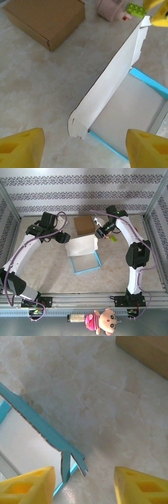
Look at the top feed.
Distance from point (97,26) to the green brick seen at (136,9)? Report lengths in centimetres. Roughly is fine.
Just about 13 centimetres.

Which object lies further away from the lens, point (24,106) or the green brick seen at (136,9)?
The green brick seen at (136,9), by depth.

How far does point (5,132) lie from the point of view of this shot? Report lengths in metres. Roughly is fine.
Looks like 0.32 metres.

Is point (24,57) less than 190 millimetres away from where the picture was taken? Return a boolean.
false

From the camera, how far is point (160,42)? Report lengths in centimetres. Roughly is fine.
I'd say 42 centimetres.

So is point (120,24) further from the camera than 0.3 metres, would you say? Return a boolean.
true

